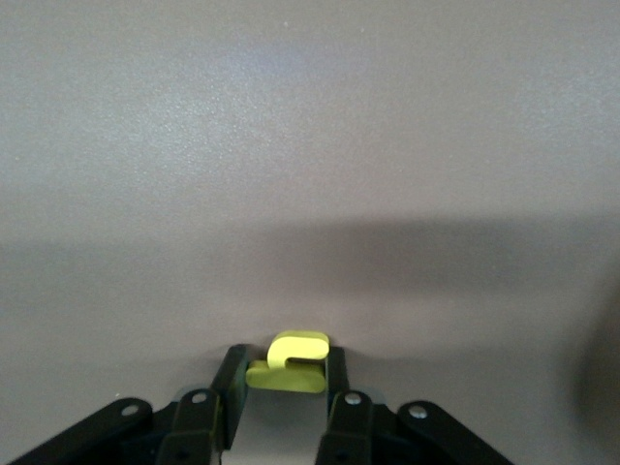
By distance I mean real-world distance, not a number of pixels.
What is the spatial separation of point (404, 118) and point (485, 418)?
0.13 metres

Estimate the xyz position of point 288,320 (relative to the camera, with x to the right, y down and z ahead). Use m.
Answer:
(-0.010, 0.036, 0.158)

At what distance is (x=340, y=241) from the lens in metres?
0.15

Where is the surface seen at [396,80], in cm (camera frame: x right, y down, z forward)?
(3.3, -5.9, 14.5)

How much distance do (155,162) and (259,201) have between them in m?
0.05

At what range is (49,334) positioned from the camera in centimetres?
16.5

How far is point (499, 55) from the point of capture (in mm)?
141

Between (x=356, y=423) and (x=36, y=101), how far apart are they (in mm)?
174

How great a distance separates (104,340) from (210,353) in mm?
48

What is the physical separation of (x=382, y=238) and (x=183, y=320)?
0.298ft

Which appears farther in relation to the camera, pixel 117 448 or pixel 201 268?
pixel 201 268

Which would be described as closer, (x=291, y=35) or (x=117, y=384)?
(x=291, y=35)

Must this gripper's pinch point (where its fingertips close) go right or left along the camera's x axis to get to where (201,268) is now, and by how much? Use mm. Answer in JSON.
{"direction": "left", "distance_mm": 36}

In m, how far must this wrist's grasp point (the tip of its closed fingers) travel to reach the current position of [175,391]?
0.05

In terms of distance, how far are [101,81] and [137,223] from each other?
59mm

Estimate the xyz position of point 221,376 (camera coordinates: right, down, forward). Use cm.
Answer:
(-3.2, 5.1, 13.3)

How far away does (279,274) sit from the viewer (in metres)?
0.16

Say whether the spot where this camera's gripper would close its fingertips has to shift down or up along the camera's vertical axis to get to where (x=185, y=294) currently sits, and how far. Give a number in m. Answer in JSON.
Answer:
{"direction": "up", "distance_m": 0.034}

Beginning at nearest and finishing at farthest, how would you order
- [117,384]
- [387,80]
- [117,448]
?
[117,448], [387,80], [117,384]

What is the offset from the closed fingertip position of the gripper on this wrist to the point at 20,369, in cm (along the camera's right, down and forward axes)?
(-12.1, 0.1, 0.4)

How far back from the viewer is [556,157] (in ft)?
0.47

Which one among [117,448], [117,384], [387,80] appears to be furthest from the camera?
[117,384]

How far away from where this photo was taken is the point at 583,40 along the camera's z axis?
0.456 feet

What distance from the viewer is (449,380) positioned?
0.514ft

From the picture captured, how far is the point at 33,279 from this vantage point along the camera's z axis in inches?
6.39

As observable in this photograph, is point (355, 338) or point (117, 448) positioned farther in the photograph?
point (355, 338)

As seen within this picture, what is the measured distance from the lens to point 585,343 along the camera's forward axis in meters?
0.15
